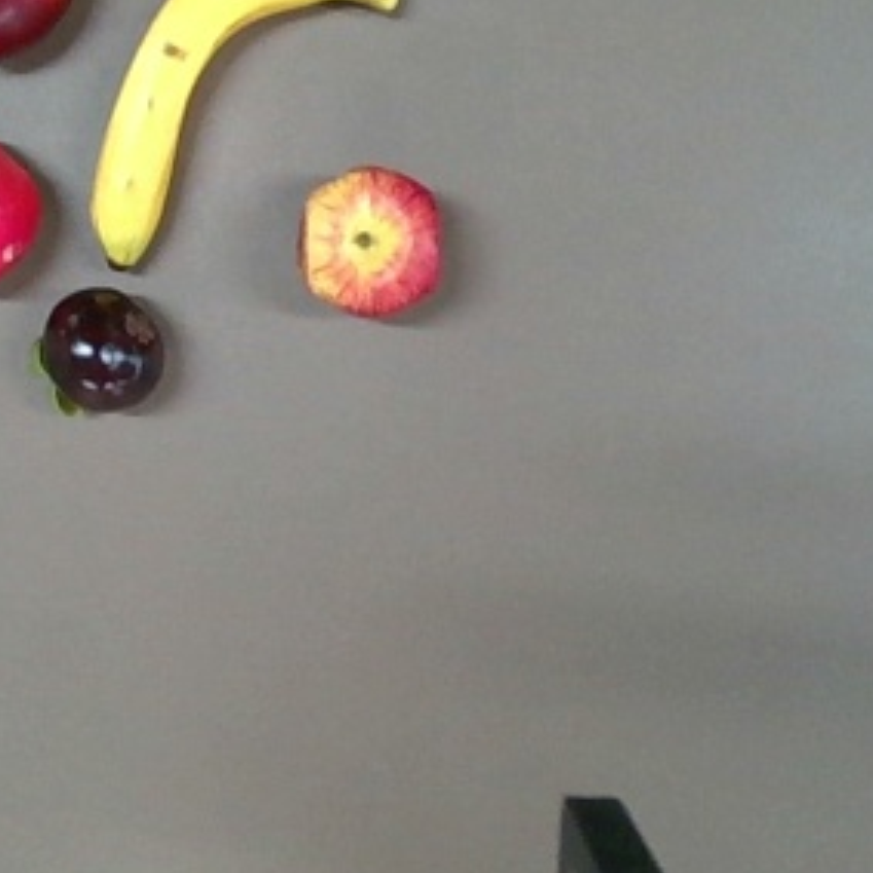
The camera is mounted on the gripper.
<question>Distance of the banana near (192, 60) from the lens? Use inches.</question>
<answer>22.2 in</answer>
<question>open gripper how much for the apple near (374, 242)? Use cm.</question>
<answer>6.4 cm</answer>
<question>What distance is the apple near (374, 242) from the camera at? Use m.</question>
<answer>0.536 m</answer>
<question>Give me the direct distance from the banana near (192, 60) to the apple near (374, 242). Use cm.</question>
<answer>12.6 cm</answer>
